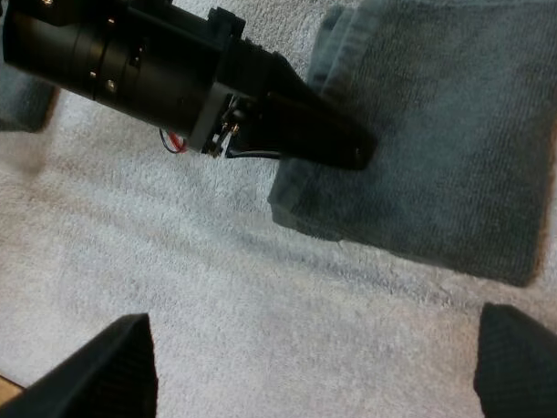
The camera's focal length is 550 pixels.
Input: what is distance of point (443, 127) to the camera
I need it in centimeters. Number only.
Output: 31.8
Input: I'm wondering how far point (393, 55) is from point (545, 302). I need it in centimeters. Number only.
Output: 17.0
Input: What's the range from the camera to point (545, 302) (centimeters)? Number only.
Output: 28.7
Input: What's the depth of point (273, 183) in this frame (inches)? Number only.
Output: 13.7
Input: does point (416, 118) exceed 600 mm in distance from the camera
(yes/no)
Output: no
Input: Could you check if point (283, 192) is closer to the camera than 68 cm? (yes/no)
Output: yes
